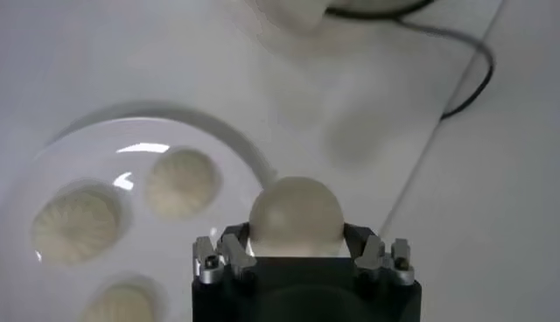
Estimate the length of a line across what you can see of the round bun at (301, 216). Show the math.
Real size ≈ 7.7 cm
Opposite edges: (249, 216), (343, 216)
Apparent size = 343 - 249 = 94 px
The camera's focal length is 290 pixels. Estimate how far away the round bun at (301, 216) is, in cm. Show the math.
Distance from the camera = focal length × real size / apparent size = 290 × 7.7 / 94 = 23.8 cm
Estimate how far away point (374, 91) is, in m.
0.462
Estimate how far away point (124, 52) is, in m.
0.368
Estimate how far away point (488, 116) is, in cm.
52.3
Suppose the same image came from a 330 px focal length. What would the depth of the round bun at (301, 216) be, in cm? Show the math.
Distance from the camera = focal length × real size / apparent size = 330 × 7.7 / 94 = 27.0 cm
